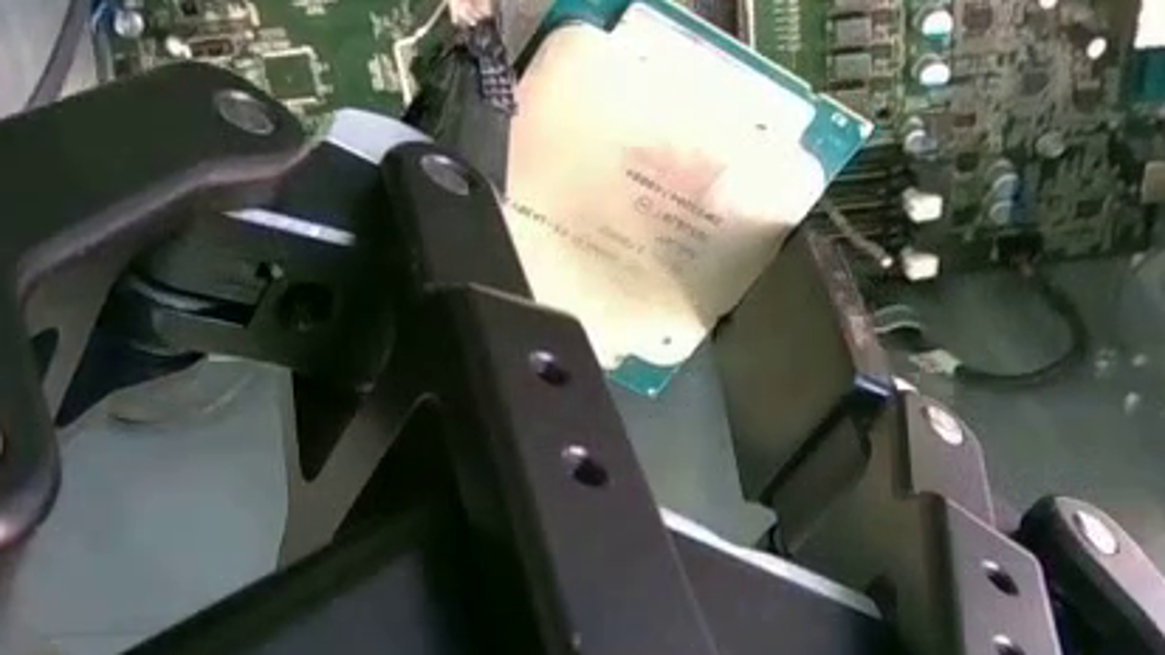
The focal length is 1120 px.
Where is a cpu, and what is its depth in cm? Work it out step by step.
Pixel: (678, 170)
Opposite edges: (516, 109), (769, 265)
Size in the image = sqrt((769 - 516)^2 + (265 - 109)^2) = 297 px
Actual size ≈ 4.1 cm
Depth = focal length * actual size / size in the image = 1120 * 4.1 / 297 = 15.5 cm
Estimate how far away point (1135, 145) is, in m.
0.319
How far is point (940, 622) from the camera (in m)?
0.088
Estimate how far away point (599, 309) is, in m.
0.160
